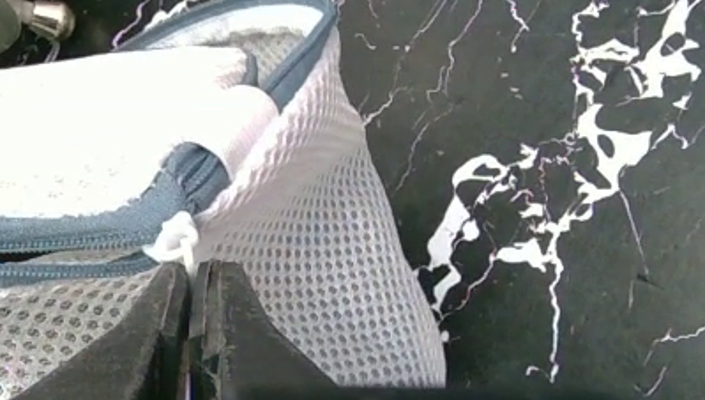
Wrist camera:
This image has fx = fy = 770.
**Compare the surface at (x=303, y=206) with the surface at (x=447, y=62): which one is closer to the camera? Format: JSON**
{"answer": "surface at (x=303, y=206)"}

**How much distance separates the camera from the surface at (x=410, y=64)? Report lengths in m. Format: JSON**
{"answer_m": 0.345}

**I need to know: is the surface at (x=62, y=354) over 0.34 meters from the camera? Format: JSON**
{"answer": false}

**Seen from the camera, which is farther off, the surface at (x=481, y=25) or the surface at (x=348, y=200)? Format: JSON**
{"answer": "surface at (x=481, y=25)"}

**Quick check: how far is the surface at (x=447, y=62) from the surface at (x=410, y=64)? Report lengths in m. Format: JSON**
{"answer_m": 0.017}

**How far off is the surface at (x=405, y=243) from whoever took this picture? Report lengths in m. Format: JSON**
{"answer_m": 0.329}

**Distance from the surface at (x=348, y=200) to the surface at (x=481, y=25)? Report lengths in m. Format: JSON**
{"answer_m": 0.166}

